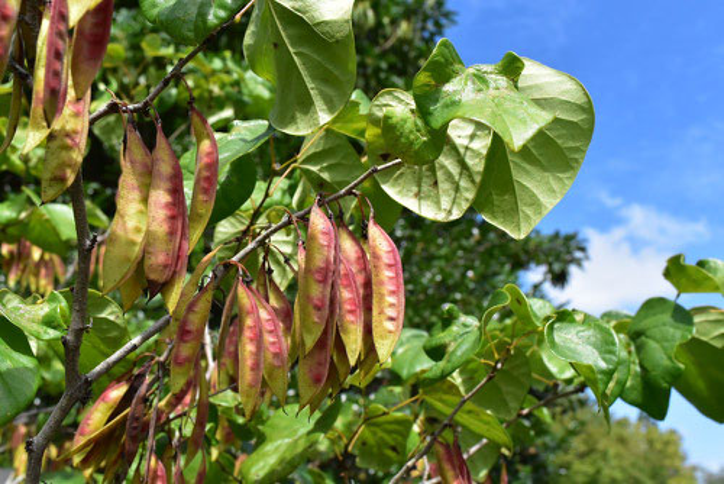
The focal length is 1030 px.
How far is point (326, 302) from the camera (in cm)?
46.5
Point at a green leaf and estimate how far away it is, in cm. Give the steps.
Location: (539, 157)
Edges: (503, 229), (572, 78)
Apparent size = √((572 − 503)² + (229 − 78)²) = 166 px
Actual size ≈ 8.6 cm
Distance from the camera = focal length × actual size ÷ apparent size = 1030 × 8.6 ÷ 166 = 53.4 cm
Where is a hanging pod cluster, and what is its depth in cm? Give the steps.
Location: (158, 215)
Edges: (126, 309), (191, 106)
Apparent size = √((191 − 126)² + (309 − 106)²) = 213 px
Actual size ≈ 9.3 cm
Distance from the camera = focal length × actual size ÷ apparent size = 1030 × 9.3 ÷ 213 = 45.0 cm
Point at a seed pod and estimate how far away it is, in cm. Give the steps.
Location: (164, 216)
Edges: (157, 293), (160, 122)
Apparent size = √((160 − 157)² + (293 − 122)²) = 171 px
Actual size ≈ 7.5 cm
Distance from the camera = focal length × actual size ÷ apparent size = 1030 × 7.5 ÷ 171 = 45.2 cm
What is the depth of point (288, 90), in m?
0.520
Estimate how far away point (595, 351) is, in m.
0.593
